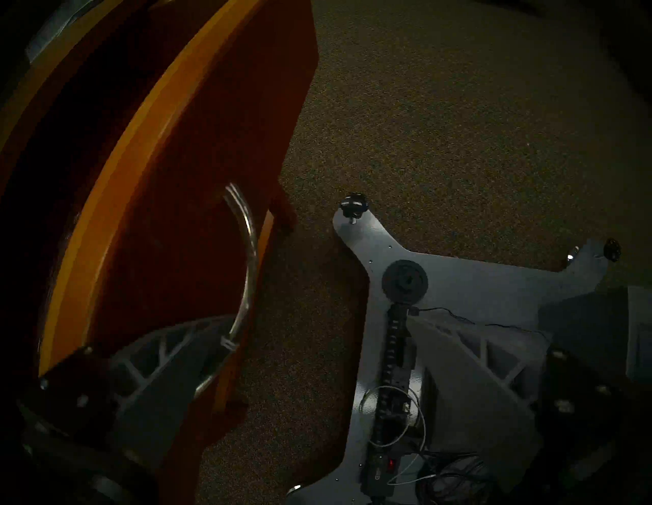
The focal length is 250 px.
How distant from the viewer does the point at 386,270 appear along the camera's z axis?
55.2 cm

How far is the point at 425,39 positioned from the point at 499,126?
56.6 cm

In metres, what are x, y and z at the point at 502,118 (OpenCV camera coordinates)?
(0.623, -0.475, 0.760)

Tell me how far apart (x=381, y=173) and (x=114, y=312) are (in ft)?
2.484

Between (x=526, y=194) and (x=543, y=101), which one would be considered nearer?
(x=526, y=194)

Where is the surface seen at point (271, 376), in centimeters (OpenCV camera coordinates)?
(-13.3, 30.7, 59.6)

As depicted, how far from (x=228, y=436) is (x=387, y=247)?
616mm

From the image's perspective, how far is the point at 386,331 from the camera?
51.3cm

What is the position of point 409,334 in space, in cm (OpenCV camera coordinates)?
(16.2, 15.6, 46.5)

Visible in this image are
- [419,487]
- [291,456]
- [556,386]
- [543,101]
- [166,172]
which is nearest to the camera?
[556,386]

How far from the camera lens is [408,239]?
0.670 m

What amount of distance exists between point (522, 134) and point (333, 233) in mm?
746

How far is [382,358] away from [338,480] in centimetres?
26.8

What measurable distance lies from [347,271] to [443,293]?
0.241m

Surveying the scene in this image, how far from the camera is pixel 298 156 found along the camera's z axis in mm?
786

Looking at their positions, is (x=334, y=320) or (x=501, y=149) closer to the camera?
(x=334, y=320)

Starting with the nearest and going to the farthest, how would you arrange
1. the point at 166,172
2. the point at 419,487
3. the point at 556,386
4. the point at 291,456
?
the point at 556,386, the point at 166,172, the point at 419,487, the point at 291,456

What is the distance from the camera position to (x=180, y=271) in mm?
100

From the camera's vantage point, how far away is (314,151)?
0.787 m

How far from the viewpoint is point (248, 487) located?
51.7 cm

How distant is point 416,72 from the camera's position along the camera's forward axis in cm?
86.1

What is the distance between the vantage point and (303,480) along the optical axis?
515 millimetres

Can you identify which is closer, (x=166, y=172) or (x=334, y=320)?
(x=166, y=172)
